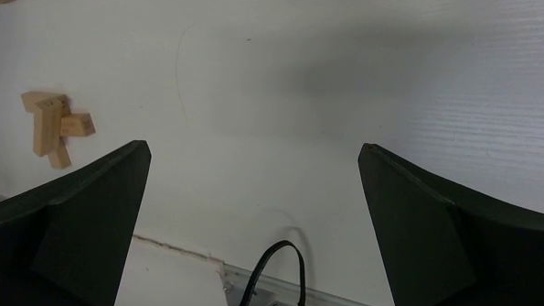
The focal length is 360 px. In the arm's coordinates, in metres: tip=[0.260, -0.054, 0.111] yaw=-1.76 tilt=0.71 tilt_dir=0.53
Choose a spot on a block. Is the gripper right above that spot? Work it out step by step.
Block: at (78, 124)
Spot straight below the gripper: (341, 78)
Error right in the picture: about -0.298 m
Error up in the picture: about -0.093 m
Picture right, in the arm's axes = (cos(yaw), sin(yaw)) = (cos(-1.76), sin(-1.76)) = (-0.188, -0.982)
Picture up, in the arm's axes = (-sin(yaw), cos(yaw)) = (0.982, -0.188)
Move = error right * picture right + error up * picture up = -0.298 * (-0.188, -0.982) + (-0.093) * (0.982, -0.188) = (-0.035, 0.310) m
New position = tip + move = (0.260, -0.054) + (-0.035, 0.310) = (0.225, 0.256) m
Distance to move = sqrt((-0.035)^2 + 0.310^2) = 0.312 m
Lined up (within 0.02 m)? 0.312 >= 0.02, so no
